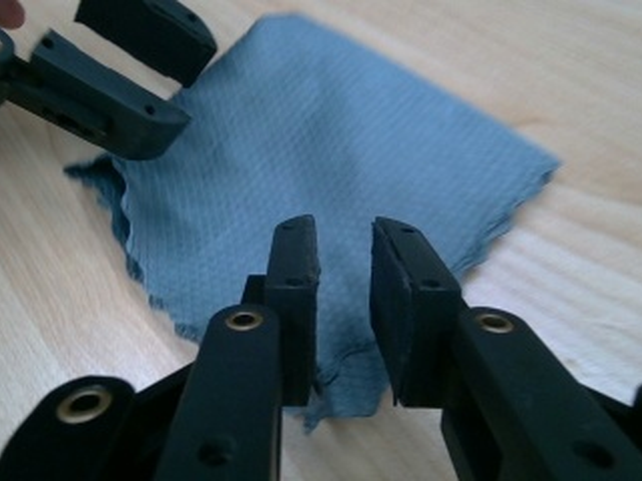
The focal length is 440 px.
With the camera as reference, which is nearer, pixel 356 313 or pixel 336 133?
pixel 356 313

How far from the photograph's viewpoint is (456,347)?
7.0 cm

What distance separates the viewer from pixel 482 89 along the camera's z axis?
17.0cm

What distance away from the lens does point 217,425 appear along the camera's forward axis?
0.050 m

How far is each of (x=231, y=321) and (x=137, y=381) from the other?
0.075m

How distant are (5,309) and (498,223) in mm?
164

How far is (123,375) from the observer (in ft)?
0.415

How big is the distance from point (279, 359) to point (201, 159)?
0.111 meters

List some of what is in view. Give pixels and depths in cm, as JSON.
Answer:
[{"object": "cloth", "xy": [326, 131], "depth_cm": 15.9}]

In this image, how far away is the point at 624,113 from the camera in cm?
15.9

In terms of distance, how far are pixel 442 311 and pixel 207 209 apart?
0.096m

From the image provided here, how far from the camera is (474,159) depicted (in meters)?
0.150

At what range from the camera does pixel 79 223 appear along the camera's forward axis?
155 mm

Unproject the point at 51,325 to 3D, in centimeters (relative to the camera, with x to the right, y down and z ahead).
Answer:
(-8.7, 2.7, 13.6)

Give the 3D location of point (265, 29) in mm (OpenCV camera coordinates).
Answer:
(-23, -88, 180)

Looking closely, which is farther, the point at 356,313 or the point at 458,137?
the point at 458,137

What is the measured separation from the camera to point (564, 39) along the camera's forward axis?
18.1 centimetres

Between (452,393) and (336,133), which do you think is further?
(336,133)
